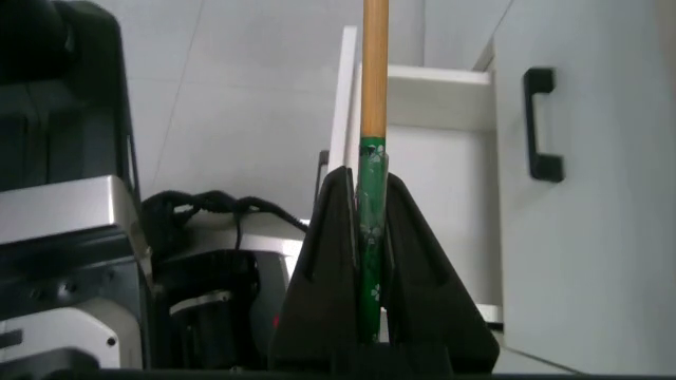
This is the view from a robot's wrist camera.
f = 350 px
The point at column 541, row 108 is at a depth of 312 millimetres.
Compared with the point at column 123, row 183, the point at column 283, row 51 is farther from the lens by 755 millimetres.
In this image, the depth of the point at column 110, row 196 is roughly 319 millimetres.
